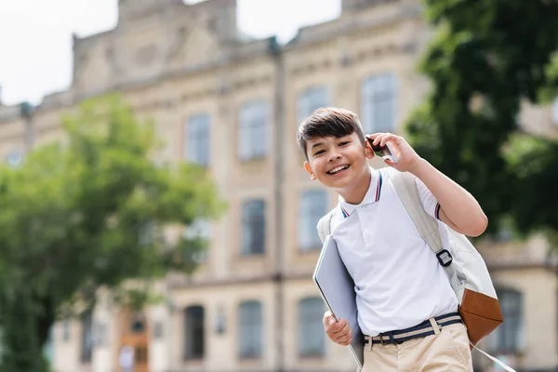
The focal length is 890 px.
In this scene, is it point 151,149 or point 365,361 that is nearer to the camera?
point 365,361

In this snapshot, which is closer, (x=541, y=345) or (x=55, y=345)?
(x=541, y=345)

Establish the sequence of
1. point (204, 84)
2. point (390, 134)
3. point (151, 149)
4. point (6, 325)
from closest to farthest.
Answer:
point (390, 134)
point (6, 325)
point (151, 149)
point (204, 84)

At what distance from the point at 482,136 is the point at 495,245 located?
9.66 m

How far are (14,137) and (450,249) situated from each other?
110ft

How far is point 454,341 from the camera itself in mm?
3037

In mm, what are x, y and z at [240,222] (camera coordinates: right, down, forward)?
(-1224, 1165, 28141)

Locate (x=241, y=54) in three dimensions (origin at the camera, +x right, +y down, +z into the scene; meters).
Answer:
(-1.21, -4.22, 28.47)

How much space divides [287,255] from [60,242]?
7741 millimetres

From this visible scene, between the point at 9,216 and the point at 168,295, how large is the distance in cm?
895

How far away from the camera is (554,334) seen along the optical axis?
72.3 ft

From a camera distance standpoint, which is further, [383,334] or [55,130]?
[55,130]

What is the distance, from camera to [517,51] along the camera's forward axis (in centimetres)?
1355

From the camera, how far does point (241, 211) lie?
28.2 meters

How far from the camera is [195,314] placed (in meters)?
28.7

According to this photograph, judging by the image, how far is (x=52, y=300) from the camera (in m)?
21.7

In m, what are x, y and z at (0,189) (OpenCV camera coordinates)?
(-6.80, 0.08, 21.64)

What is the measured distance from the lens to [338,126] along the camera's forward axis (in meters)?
3.16

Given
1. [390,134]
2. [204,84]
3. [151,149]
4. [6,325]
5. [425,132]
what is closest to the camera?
[390,134]

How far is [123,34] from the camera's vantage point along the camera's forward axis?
32.2 meters

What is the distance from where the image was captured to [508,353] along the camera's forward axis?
72.9 ft

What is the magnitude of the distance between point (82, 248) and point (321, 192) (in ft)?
25.4

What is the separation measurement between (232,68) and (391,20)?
5976 millimetres
